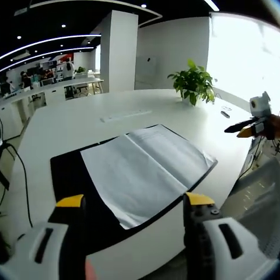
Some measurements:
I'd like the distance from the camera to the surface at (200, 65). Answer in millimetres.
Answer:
Close to 2076 millimetres.
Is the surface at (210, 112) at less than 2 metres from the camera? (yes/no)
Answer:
yes
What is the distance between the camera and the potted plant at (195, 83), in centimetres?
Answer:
That's 77.8 centimetres.
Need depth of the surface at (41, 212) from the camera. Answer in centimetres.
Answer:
Close to 17.9 centimetres.
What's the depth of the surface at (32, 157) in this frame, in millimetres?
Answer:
321 millimetres.
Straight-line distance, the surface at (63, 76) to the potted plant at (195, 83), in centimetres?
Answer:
I get 447.6 centimetres.
